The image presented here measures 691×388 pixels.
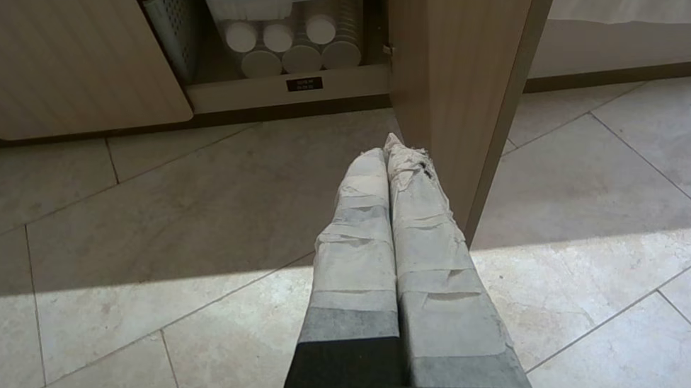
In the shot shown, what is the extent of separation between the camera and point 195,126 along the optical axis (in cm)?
100.5

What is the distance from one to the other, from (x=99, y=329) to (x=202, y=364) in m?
0.196

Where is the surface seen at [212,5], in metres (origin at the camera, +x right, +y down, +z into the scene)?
(-0.234, -0.330, 0.790)

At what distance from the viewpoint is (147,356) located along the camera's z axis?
73.4cm

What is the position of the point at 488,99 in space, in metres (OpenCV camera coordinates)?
(0.127, -0.085, 0.407)

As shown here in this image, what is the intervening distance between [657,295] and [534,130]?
377 mm

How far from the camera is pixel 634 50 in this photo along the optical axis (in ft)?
2.960

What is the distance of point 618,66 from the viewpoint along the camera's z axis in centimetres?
93.7

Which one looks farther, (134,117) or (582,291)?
(134,117)

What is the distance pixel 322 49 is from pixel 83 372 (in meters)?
0.699

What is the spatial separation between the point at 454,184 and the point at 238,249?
0.435 meters

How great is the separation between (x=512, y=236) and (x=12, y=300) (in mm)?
891

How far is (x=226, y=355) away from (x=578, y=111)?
0.837 m

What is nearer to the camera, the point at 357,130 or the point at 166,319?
the point at 166,319

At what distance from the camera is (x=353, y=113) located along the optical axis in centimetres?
99.1

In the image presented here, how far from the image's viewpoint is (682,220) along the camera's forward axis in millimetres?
803

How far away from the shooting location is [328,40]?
0.869 metres

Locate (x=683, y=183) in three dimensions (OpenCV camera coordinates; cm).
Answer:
(63.2, -2.0, 84.4)

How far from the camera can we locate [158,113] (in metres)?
0.922

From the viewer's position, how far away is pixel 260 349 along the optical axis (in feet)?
2.384

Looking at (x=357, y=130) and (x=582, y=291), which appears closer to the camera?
(x=582, y=291)
